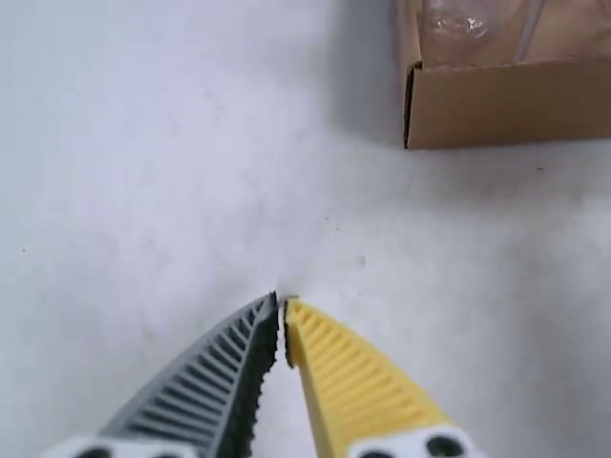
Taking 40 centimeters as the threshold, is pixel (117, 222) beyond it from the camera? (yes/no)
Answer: no
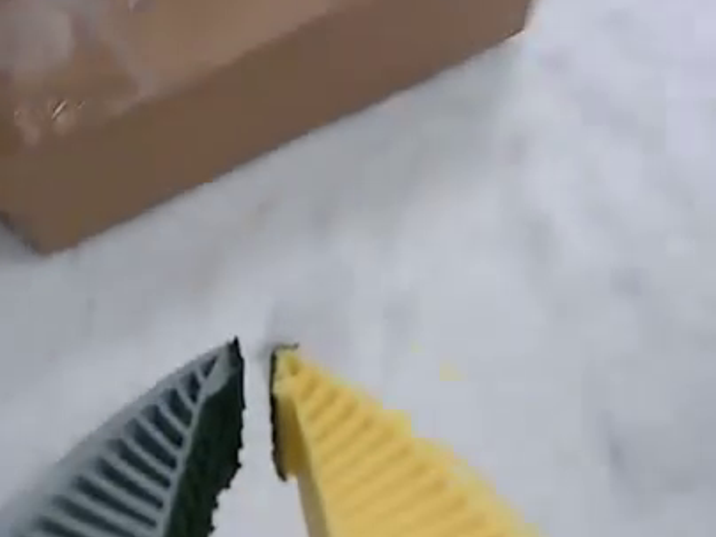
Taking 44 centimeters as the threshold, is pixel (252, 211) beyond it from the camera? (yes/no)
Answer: no
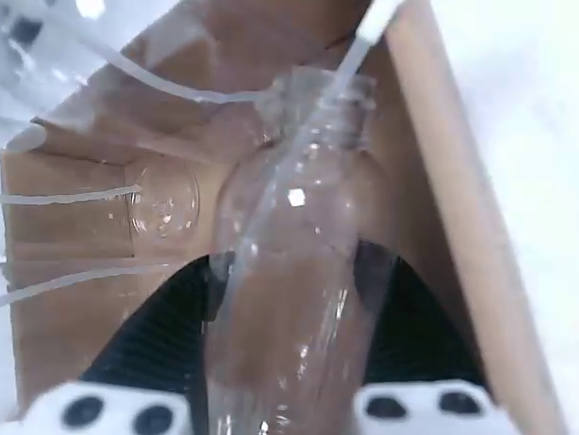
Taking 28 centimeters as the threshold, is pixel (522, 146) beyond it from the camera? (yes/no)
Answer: no
